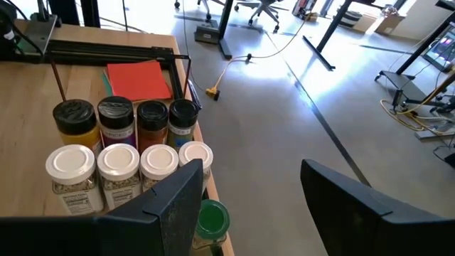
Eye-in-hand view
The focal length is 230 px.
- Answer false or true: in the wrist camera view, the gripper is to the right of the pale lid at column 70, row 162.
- true
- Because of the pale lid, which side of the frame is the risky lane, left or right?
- left
